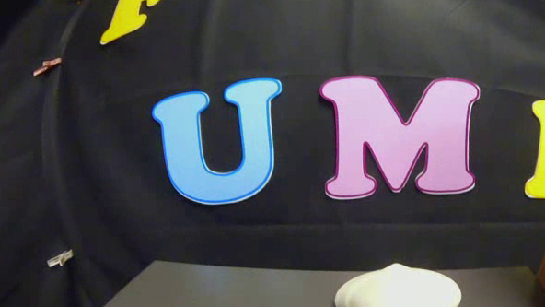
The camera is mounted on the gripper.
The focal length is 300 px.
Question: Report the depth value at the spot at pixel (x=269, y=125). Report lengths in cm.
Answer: 69.8

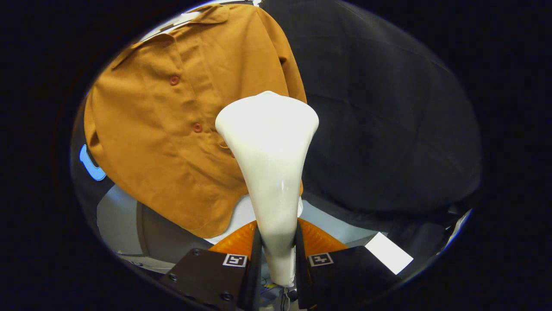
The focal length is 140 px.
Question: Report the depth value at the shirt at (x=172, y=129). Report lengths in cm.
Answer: 15.1

